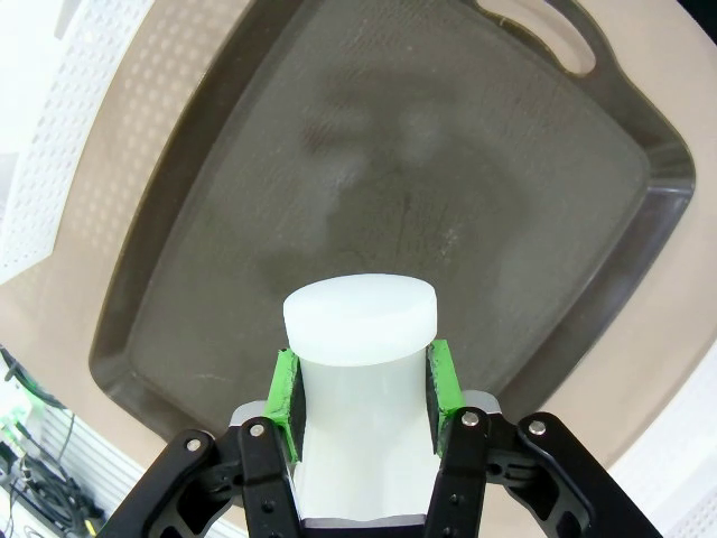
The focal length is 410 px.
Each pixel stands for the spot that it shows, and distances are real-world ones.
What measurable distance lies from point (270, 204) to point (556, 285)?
0.610 feet

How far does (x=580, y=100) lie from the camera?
204mm

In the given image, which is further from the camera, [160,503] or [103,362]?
[103,362]

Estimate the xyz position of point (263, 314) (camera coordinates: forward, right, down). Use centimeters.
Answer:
(26.2, -6.3, 2.3)

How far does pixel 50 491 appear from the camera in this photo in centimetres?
55.5

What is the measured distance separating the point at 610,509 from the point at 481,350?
193 millimetres

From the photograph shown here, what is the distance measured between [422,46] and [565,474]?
0.219 m

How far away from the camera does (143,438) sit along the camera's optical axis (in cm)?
31.3

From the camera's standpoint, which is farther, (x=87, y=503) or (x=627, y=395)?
(x=87, y=503)

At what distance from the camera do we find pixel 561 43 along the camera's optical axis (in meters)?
0.187

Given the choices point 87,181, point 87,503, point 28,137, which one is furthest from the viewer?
point 87,503

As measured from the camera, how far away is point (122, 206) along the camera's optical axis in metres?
0.252

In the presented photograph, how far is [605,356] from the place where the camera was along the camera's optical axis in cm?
25.7

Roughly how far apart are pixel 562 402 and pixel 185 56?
0.359m

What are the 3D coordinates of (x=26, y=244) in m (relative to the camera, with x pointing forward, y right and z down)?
(0.224, -0.243, -0.025)

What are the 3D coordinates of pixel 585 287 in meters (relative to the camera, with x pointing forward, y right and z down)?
(0.237, 0.147, 0.005)

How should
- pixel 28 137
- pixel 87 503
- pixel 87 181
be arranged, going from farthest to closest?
1. pixel 87 503
2. pixel 87 181
3. pixel 28 137

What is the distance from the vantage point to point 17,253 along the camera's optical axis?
0.712 feet

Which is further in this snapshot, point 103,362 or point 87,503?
point 87,503

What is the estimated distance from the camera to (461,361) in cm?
25.9

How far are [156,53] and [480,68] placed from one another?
20.9cm

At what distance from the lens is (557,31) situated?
0.600ft

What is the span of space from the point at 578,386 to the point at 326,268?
0.202m
